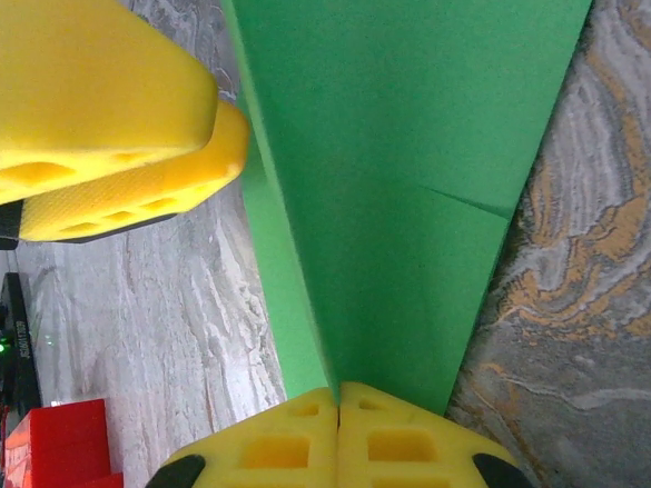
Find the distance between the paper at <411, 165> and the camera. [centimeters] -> 8.8
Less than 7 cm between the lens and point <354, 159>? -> no
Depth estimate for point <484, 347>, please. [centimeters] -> 7.9
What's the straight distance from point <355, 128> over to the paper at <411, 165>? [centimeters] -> 1.5
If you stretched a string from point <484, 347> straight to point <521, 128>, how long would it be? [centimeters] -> 4.0
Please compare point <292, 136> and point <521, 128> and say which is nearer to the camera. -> point <521, 128>
